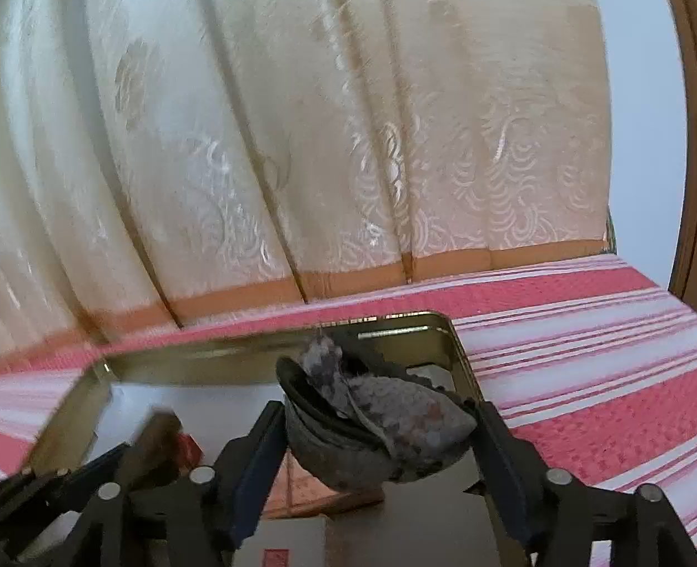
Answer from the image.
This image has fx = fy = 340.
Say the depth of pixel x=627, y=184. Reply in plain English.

About 35.8 cm.

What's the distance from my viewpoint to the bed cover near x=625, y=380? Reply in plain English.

17.3 cm, roughly.

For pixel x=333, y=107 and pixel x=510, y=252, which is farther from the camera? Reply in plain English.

Pixel x=510, y=252 is the farther one.

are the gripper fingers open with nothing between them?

No, they're holding something.

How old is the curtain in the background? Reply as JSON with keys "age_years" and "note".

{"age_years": null, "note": "can't tell the curtain's age from a photo"}

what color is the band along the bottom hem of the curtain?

The band along the bottom hem is orange-brown.

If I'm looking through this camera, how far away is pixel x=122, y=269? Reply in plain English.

Close to 31.8 cm.

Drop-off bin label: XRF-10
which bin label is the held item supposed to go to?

Bin XRF-10

